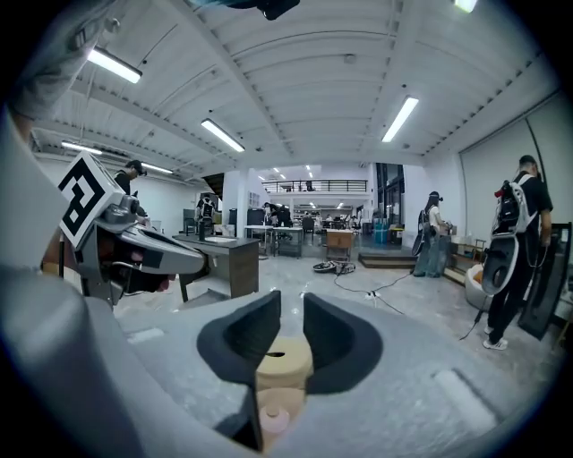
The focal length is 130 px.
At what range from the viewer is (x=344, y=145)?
120.00 inches

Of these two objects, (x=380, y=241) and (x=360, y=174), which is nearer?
(x=380, y=241)

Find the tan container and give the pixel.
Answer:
(284, 358)

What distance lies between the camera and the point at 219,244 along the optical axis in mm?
1074

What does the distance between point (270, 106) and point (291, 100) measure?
0.369 m

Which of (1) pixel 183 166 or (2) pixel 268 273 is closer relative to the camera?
(2) pixel 268 273

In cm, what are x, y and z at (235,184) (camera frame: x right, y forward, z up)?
(-197.8, 455.4, 146.0)

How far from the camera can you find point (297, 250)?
358.0cm

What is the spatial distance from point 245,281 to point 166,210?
18.728ft

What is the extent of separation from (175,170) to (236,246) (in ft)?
16.196

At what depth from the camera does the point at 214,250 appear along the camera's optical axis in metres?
1.054

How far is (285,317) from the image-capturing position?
1236 mm

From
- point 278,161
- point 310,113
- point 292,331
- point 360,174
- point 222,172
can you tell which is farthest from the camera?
point 360,174

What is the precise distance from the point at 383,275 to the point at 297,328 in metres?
2.100

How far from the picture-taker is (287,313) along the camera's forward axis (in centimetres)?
129.8

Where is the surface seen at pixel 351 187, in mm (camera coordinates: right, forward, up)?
(2531, 5200, 1566)

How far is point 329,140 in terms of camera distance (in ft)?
9.621

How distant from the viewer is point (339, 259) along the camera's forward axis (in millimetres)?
3304
